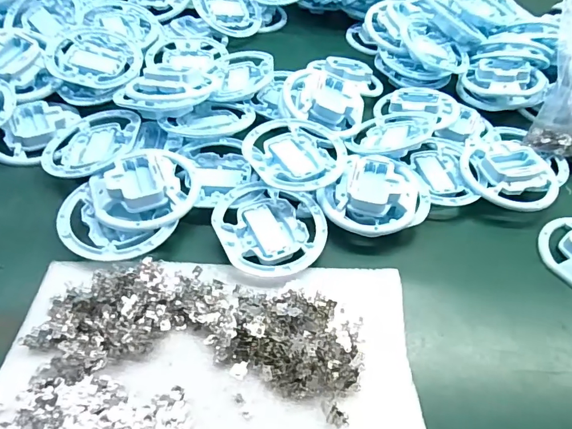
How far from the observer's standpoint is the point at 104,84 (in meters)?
0.530

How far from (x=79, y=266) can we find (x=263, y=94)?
30.4 cm

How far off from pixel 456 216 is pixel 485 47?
29.6cm

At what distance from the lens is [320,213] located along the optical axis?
42.0 cm

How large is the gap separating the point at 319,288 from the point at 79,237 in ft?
0.719

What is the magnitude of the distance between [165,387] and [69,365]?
70 millimetres

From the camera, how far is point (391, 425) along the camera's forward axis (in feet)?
1.005

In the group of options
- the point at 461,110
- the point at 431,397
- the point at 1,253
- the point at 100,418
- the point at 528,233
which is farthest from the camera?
the point at 461,110

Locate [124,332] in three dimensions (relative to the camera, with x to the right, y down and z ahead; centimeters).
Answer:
(-12.2, 9.0, 33.0)

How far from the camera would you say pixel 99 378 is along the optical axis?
0.315 meters

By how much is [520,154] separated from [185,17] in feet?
1.681

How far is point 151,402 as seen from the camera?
0.306m

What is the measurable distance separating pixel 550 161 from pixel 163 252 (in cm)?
45.6

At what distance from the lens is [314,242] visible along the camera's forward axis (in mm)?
398

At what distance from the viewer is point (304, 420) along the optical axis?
1.005ft

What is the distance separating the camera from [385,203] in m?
0.410

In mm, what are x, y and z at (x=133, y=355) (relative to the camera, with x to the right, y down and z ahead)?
(-114, 106, 327)

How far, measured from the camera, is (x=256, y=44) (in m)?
0.669

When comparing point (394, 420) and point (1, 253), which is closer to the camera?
point (394, 420)

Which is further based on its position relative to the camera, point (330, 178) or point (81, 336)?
point (330, 178)

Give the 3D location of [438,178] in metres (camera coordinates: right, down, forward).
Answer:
(0.172, -0.040, 0.478)

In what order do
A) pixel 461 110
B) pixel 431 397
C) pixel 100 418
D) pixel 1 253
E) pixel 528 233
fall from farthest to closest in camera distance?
pixel 461 110 → pixel 528 233 → pixel 1 253 → pixel 431 397 → pixel 100 418

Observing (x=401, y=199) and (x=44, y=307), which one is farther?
(x=401, y=199)
